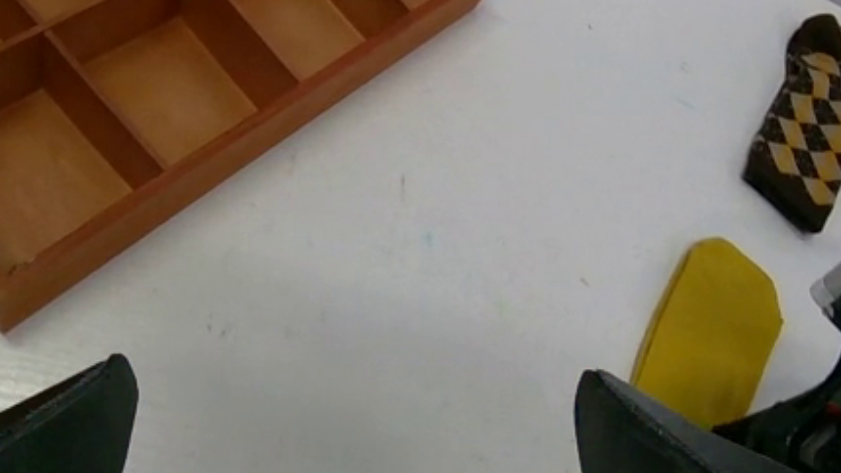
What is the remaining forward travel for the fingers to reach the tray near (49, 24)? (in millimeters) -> The along-axis distance from the fingertips to the tray near (49, 24) works out to 221 mm.
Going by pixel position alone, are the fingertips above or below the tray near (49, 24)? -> In the photo, the fingertips are below the tray near (49, 24).
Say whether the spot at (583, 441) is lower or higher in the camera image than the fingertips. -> In the camera image, the spot at (583, 441) appears lower than the fingertips.
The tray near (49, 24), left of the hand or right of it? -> From the hand's current position, the tray near (49, 24) is to the left.
